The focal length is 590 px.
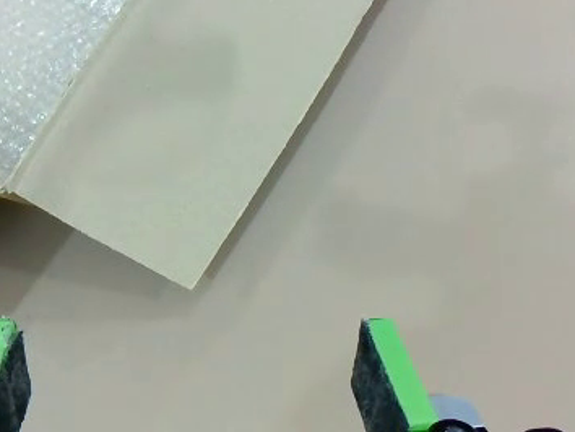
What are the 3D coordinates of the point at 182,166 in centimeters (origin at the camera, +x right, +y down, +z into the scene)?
(-5.8, -2.8, 32.3)

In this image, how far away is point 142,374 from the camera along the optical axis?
0.366 metres

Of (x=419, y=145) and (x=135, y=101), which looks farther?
(x=419, y=145)

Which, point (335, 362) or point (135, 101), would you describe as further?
point (335, 362)

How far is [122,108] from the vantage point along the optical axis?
0.293 metres

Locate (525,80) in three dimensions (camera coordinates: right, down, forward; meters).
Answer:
(0.176, -0.097, 0.400)

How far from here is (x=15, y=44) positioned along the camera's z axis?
1.194 ft

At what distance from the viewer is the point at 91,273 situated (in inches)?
14.50

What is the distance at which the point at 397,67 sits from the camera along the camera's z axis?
15.47 inches

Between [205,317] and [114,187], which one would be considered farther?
[205,317]

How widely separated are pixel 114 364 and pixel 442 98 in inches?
11.23

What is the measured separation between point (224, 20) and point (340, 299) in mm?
189

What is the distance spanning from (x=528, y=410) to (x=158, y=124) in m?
0.317

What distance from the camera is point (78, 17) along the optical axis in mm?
369

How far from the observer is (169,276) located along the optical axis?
0.338 metres

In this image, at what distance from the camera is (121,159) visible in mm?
301

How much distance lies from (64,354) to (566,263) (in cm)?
35.4
